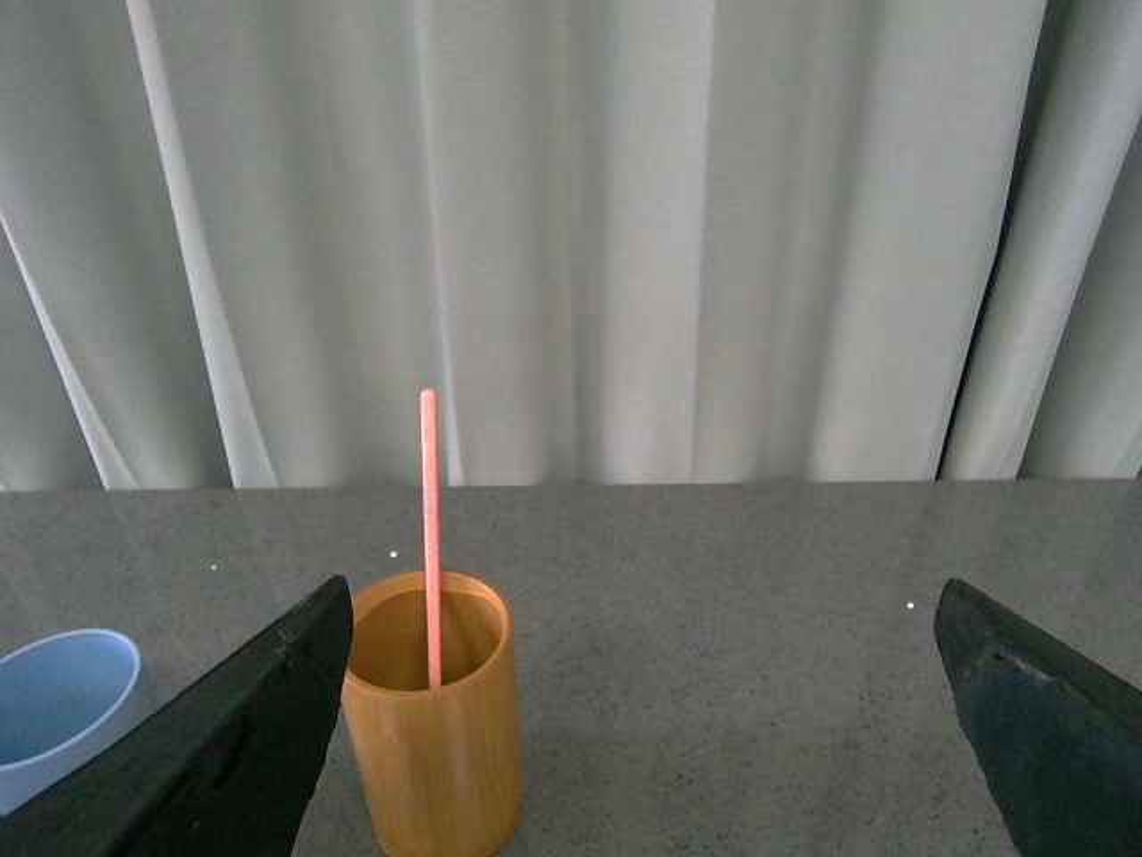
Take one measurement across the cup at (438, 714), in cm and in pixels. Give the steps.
Real size ≈ 7.4 cm
Endpoints: (347, 719), (517, 710)
Size in the image = √((517 − 347)² + (719 − 710)²) = 170 px
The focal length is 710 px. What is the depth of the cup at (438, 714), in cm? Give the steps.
Depth = focal length × real size / size in the image = 710 × 7.4 / 170 = 30.9 cm
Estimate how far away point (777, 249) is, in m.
0.557
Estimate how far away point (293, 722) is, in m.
0.082
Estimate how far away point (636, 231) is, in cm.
54.8
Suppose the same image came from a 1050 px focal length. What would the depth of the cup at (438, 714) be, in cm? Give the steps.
Depth = focal length × real size / size in the image = 1050 × 7.4 / 170 = 45.7 cm
